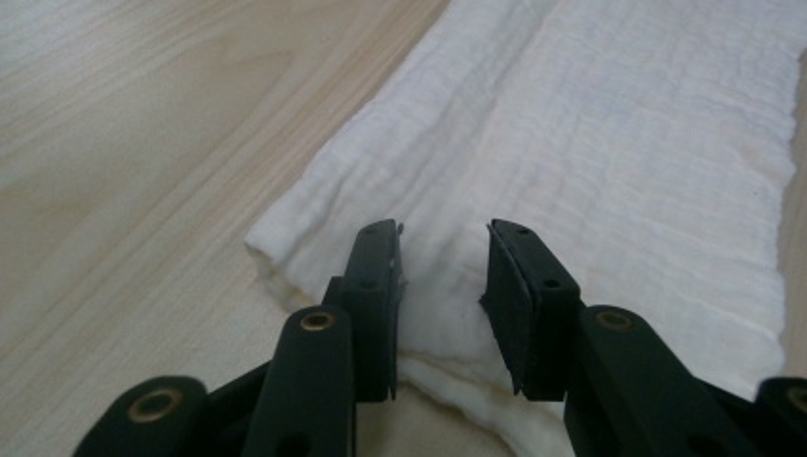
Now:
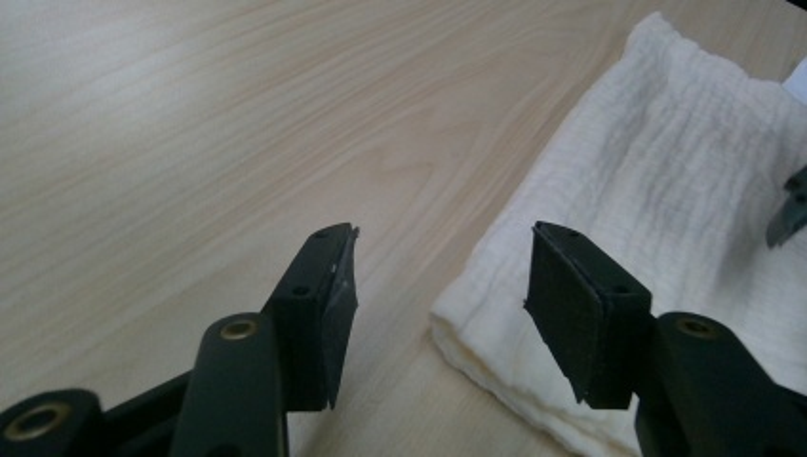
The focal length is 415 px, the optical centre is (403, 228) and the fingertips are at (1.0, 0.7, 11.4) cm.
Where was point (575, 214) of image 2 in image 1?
[461, 101]
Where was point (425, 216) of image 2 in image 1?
[278, 113]
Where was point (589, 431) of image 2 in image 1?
[462, 375]
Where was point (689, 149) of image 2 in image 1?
[621, 15]
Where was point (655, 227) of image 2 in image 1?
[571, 111]
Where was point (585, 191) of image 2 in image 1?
[477, 71]
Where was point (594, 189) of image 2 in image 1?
[490, 69]
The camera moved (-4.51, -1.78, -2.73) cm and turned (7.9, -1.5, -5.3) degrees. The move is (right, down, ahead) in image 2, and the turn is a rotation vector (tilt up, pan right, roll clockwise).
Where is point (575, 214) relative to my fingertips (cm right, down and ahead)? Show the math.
Same point in image 1: (461, 101)
Lens distortion: small
Without the rotation = (461, 101) rotated by (-7.9, 1.5, 5.3) degrees = (479, 167)
Parallax in x = 479 - 575 = -96 px
Pixels from centre = 479 - 403 = 76 px
Depth = (focal length · move right - pixels from centre · move ahead) / parallax = (415 · (-4.51) - 76 · (-2.73)) / (-96) = (-1871.65 - (-207.48)) / (-96) = -1664.17 / (-96) = 17.3 cm
Right of the camera = (x - centre x) · depth / focal length = (575 - 403) · 17.3 / 415 = 7.2 cm
Down from the camera = (y - centre y) · depth / focal length = (214 - 228) · 17.3 / 415 = -0.6 cm
From the fingertips = (right, down, depth) - fingertips = (7.2, -0.6, 17.3) - (1.0, 0.7, 11.4) = (6.2, -1.3, 5.9) cm
Is that point where the fingertips would close? no
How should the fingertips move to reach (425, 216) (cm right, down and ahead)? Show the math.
Same point in image 1: (278, 113)
Lens distortion: small
Without the rotation = (278, 113) rotated by (-7.9, 1.5, 5.3) degrees = (301, 163)
Parallax in x = 301 - 425 = -124 px
Pixels from centre = 301 - 403 = -102 px
Depth = (focal length · move right - pixels from centre · move ahead) / parallax = (415 · (-4.51) - (-102) · (-2.73)) / (-124) = (-1871.65 - 278.46) / (-124) = -2150.11 / (-124) = 17.3 cm
Right of the camera = (x - centre x) · depth / focal length = (425 - 403) · 17.3 / 415 = 0.9 cm
Down from the camera = (y - centre y) · depth / focal length = (216 - 228) · 17.3 / 415 = -0.5 cm
From the fingertips = (right, down, depth) - fingertips = (0.9, -0.5, 17.3) - (1.0, 0.7, 11.4) = (-0.1, -1.2, 5.9) cm
Is that point where the fingertips would close? no
